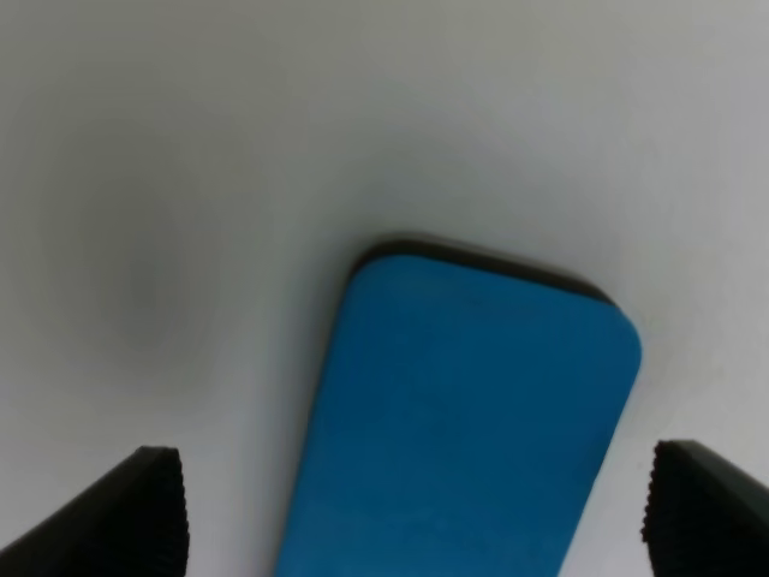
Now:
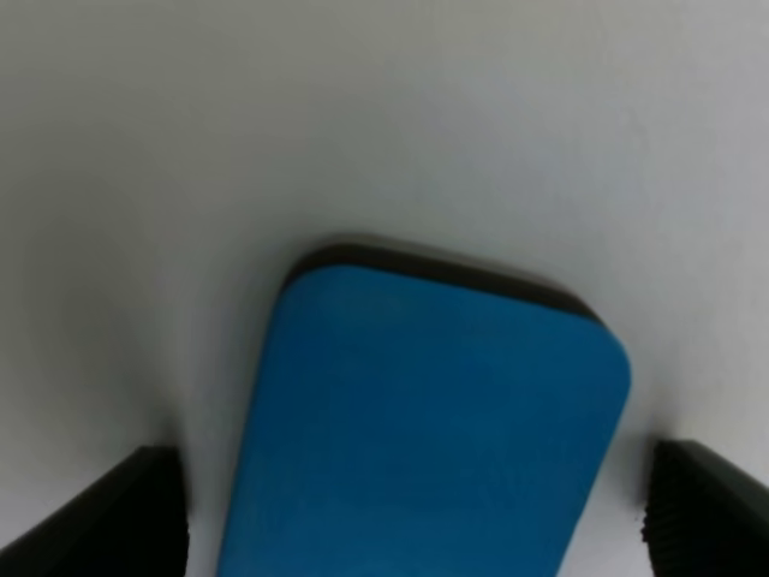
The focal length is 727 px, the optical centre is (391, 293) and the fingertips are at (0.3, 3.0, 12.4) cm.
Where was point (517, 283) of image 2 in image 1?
[546, 275]
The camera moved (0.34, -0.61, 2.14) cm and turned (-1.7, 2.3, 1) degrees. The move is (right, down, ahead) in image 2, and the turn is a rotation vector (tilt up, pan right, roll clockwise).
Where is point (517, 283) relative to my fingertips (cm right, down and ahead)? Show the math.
Match in image 1: (546, 275)
Lens distortion: small
Without the rotation = (546, 275) rotated by (1.7, -2.3, -1) degrees = (515, 251)
Parallax in y = 251 - 283 = -32 px
Pixels from centre = 251 - 293 = -42 px
Depth = (focal length · move down - pixels from centre · move ahead) / parallax = (727 · (-0.61) - (-42) · 2.14) / (-32) = (-443.47 - (-89.88)) / (-32) = -353.59 / (-32) = 11.0 cm
Right of the camera = (x - centre x) · depth / focal length = (517 - 391) · 11.0 / 727 = 1.9 cm
Down from the camera = (y - centre y) · depth / focal length = (283 - 293) · 11.0 / 727 = -0.2 cm
Offset = (right, down, depth) - fingertips = (1.9, -0.2, 11.0) - (0.3, 3.0, 12.4) = (1.6, -3.2, -1.4) cm
Between the fingers? no
